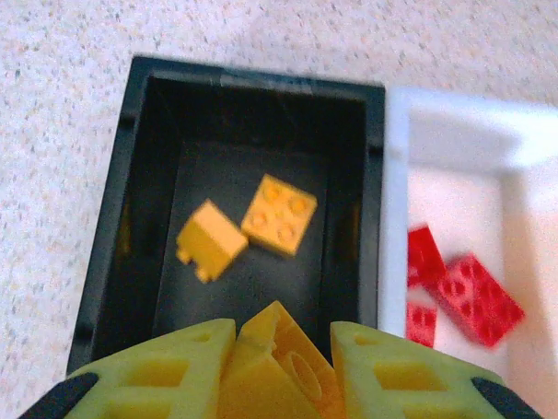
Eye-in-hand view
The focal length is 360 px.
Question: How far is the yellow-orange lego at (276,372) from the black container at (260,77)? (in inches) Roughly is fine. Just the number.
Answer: 5

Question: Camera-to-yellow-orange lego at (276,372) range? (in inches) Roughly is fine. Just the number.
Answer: 3

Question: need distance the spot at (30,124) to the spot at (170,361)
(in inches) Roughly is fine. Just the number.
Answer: 9

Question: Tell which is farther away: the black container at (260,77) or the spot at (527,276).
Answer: spot at (527,276)

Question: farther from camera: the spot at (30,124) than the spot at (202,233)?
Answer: yes

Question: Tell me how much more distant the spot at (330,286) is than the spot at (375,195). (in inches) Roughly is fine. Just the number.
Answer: 2

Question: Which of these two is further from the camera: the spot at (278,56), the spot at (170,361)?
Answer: spot at (278,56)

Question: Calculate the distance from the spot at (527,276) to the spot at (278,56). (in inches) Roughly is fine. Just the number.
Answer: 9

